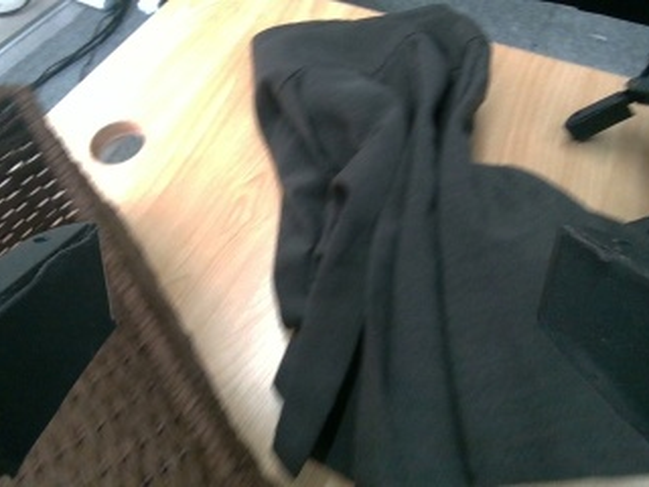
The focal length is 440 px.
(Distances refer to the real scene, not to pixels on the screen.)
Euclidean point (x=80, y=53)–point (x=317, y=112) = 1503 millimeters
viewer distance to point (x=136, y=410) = 261 millimeters
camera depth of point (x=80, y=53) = 1438 millimeters
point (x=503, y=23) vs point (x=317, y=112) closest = point (x=317, y=112)
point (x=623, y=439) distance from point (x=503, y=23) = 1556 millimeters
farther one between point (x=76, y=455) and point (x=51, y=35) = point (x=51, y=35)
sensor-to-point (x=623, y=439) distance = 167 millimeters
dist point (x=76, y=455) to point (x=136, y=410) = 41 millimeters
